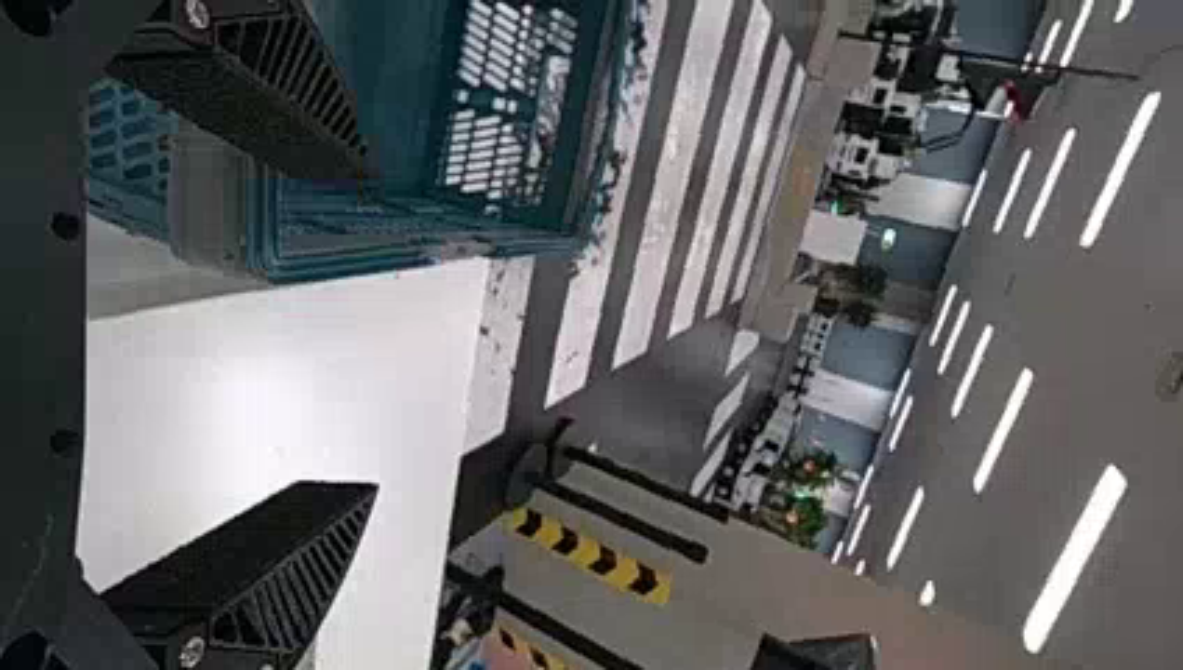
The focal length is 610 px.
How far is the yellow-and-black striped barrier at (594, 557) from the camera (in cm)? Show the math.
Actual size ≈ 78.8 cm
Opposite edges: (508, 517), (669, 593)
Apparent size = √((669 - 508)² + (593 - 517)²) = 178 px
Depth = focal length × actual size / apparent size = 610 × 78.8 / 178 = 270.0 cm
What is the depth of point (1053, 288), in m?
5.553
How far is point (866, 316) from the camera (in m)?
13.402
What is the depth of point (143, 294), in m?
0.333
